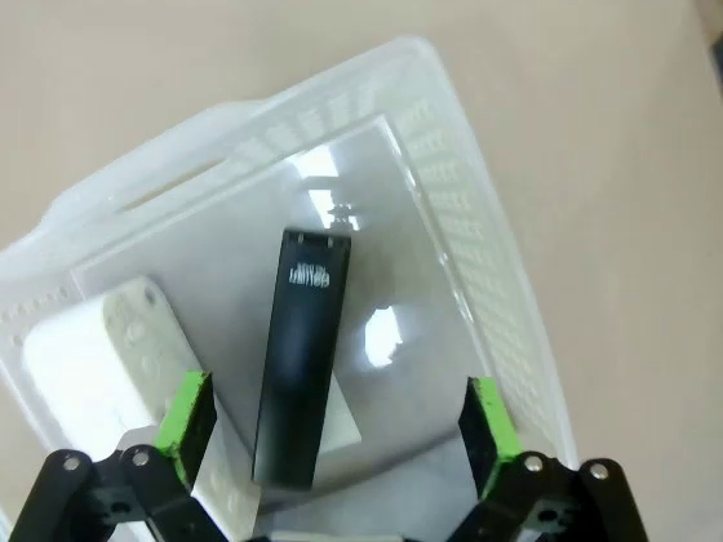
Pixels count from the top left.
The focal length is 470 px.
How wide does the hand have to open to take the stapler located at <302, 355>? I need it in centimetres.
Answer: 3 cm
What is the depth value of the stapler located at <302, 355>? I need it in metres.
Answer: 0.19 m
